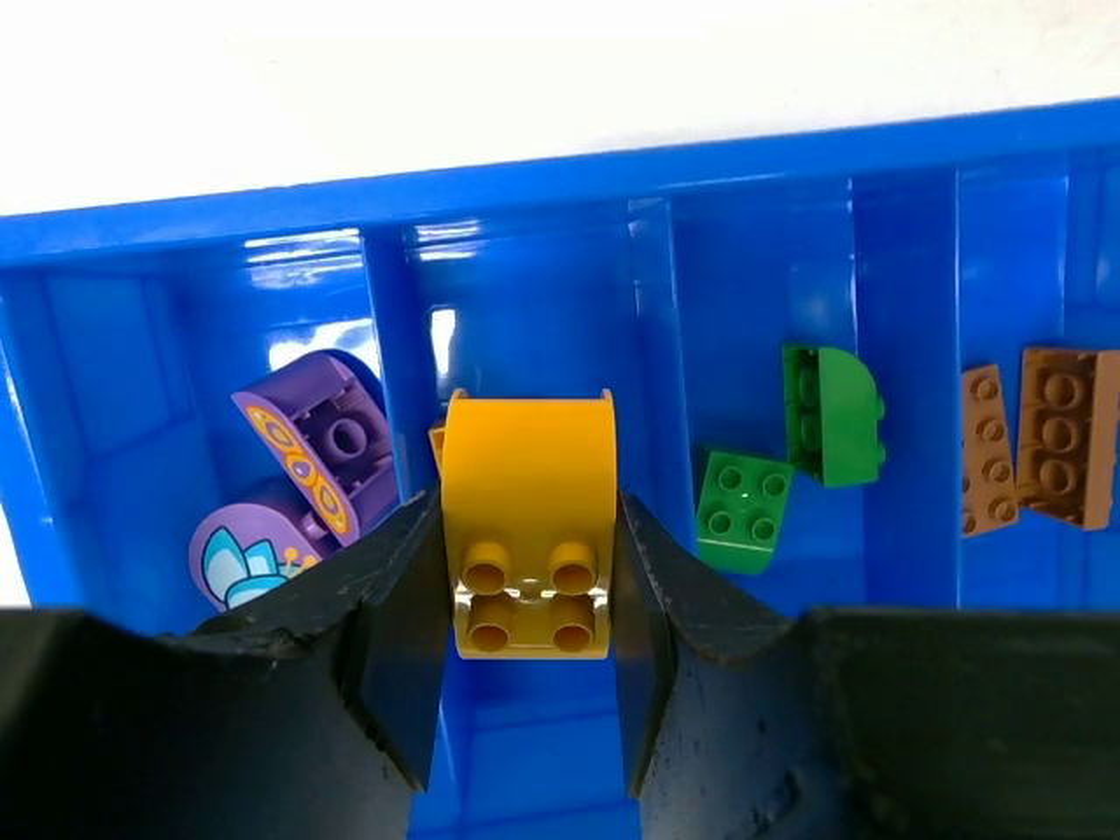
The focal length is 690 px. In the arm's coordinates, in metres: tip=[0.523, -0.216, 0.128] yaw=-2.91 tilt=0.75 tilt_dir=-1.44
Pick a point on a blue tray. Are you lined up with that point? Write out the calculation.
Blue tray: pixel (651, 275)
Where the gripper would land, going straight down: (532, 503)
Offset right in the image: about 0.041 m
Offset up in the image: about 0.054 m
Image right, in the arm's axes = (cos(yaw), sin(yaw)) = (cos(-2.91), sin(-2.91)) = (-0.973, -0.230)
Image up, in the arm's axes = (-sin(yaw), cos(yaw)) = (0.230, -0.973)
Move = offset right * image right + offset up * image up = 0.041 * (-0.973, -0.230) + 0.054 * (0.230, -0.973) = (-0.027, -0.062) m
New position = tip + move = (0.523, -0.216) + (-0.027, -0.062) = (0.496, -0.278) m
Distance to move = sqrt((-0.027)^2 + (-0.062)^2) = 0.068 m
Lined up (within 0.02 m)? 0.068 >= 0.02, so no
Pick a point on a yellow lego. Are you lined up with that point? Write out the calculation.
Yellow lego: pixel (527, 464)
Where the gripper would land, going straight down: (532, 503)
Offset right in the image: about -0.001 m
Offset up in the image: about 0.013 m
Image right, in the arm's axes = (cos(yaw), sin(yaw)) = (cos(-2.91), sin(-2.91)) = (-0.973, -0.230)
Image up, in the arm's axes = (-sin(yaw), cos(yaw)) = (0.230, -0.973)
Move = offset right * image right + offset up * image up = -0.001 * (-0.973, -0.230) + 0.013 * (0.230, -0.973) = (0.004, -0.012) m
New position = tip + move = (0.523, -0.216) + (0.004, -0.012) = (0.527, -0.228) m
Distance to move = sqrt(0.004^2 + (-0.012)^2) = 0.013 m
Lined up (within 0.02 m)? 0.013 < 0.02, so yes
